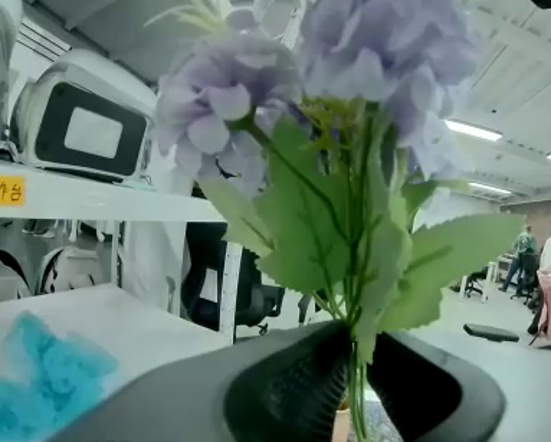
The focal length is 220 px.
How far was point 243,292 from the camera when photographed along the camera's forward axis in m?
1.080

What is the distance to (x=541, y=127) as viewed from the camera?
1.353 meters

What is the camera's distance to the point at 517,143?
1.923 meters

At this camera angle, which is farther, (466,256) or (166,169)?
(166,169)

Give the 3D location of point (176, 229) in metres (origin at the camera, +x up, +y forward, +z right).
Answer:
(-0.039, 1.034, -0.458)

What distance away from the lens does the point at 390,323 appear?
87 mm

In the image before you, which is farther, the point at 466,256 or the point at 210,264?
the point at 210,264

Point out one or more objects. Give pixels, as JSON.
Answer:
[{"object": "blooms", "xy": [380, 36]}]

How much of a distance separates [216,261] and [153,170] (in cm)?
48.7

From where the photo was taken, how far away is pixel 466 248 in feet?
0.229

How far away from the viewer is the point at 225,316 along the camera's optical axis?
27.93 inches

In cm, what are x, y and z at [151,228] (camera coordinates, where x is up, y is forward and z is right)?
(-3.0, 94.3, -53.0)

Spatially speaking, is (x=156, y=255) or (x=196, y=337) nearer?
(x=196, y=337)

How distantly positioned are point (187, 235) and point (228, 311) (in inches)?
23.27

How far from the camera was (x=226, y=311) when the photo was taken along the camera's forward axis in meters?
0.708

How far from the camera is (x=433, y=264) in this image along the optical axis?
7.7cm

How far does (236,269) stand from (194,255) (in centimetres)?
53.4
